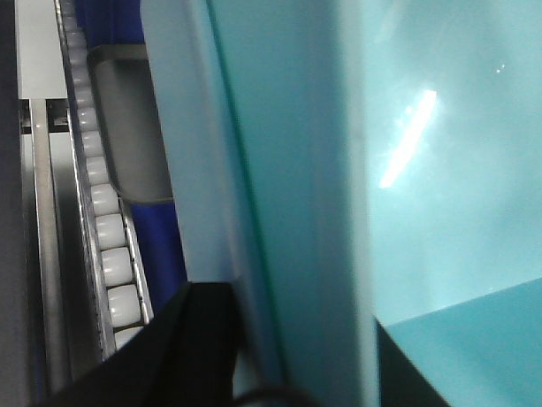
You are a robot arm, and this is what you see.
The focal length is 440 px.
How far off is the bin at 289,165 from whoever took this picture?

2.8 inches, roughly.

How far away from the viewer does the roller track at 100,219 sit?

16.1 inches or so.

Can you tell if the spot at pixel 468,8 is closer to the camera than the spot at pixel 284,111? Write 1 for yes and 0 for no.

0

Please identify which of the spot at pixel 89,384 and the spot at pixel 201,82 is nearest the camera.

The spot at pixel 89,384 sits closer.

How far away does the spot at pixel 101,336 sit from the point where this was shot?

About 14.1 inches from the camera.

